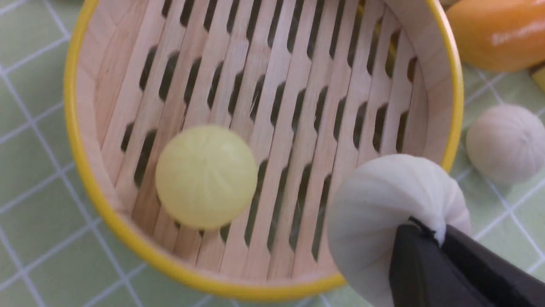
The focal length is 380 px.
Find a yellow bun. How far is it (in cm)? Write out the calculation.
Location: (206, 177)
Edges: (165, 210), (246, 143)
Size in pixels = sqrt((246 - 165)^2 + (210 - 143)^2) = 105 px
Actual size: about 5.7 cm
Distance = focal length * actual size / size in pixels = 380 * 5.7 / 105 = 20.6 cm
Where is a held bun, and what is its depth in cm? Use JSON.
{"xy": [383, 204], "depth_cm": 10.7}
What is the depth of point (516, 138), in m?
0.245
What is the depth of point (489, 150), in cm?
25.4
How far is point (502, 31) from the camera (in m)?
0.251
